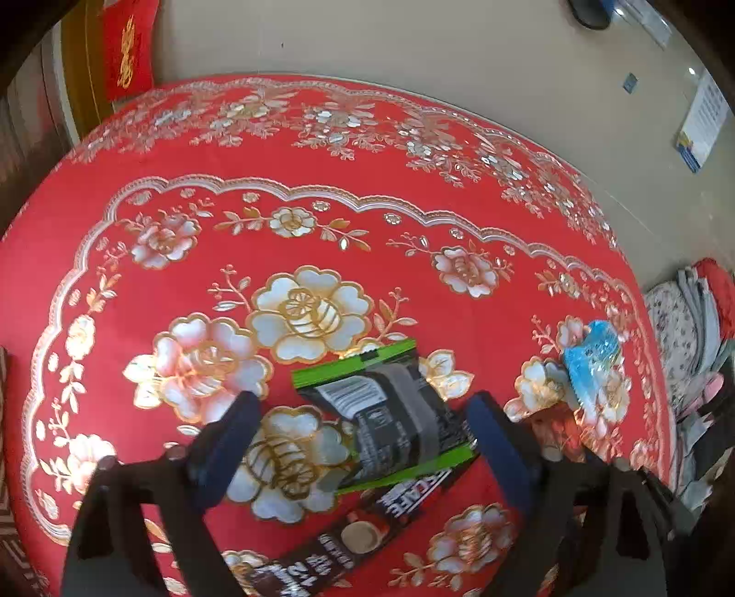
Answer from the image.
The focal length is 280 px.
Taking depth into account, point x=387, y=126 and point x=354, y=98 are 91 mm apart.
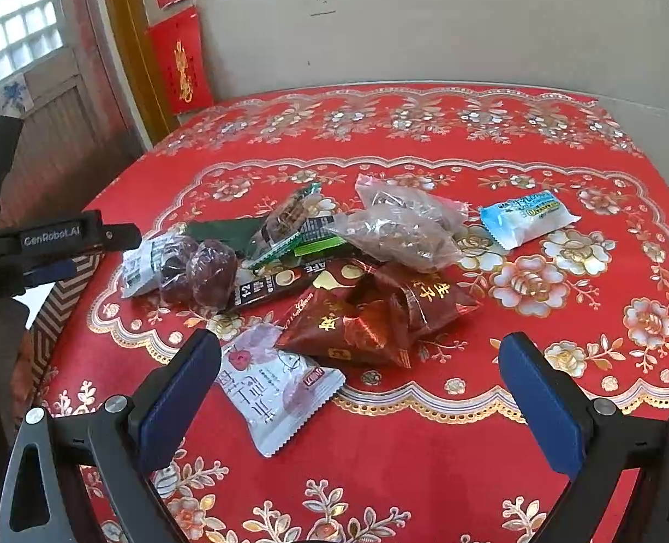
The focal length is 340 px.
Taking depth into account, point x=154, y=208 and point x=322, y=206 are 232 mm apart.
